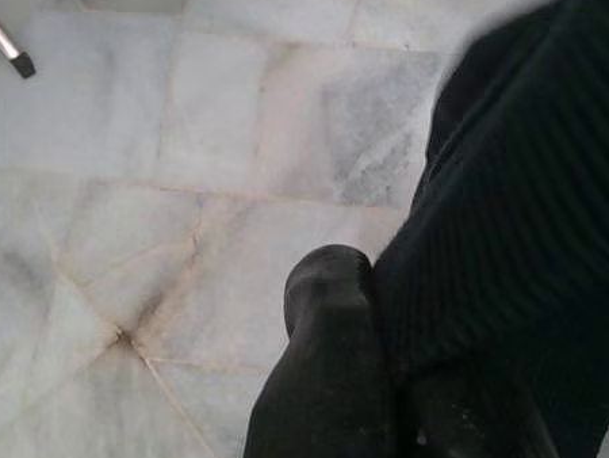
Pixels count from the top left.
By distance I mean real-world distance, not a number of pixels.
Q: What's the distance between point <177, 130> and point <229, 323>? Round it.
A: I get 11 inches.
Q: Give me the depth of point <152, 430>. Round it.
A: 27 inches or so.
Q: Give me the range from the camera to point <183, 331>. Round it.
A: Somewhere near 27 inches.
Q: What's the depth to point <429, 37>? Round it.
A: The depth is 30 inches.
Q: If I'm looking through this camera, how far away is point <31, 329>? Round it.
A: Around 29 inches.
Q: What's the range from the camera to point <113, 428>? Round it.
A: Point <113, 428> sits about 27 inches away.
Q: Distance from point <113, 428> to point <152, 430>? Round it.
A: Looks like 2 inches.
Q: What is the depth value of point <229, 323>? Round it.
A: Maybe 27 inches.
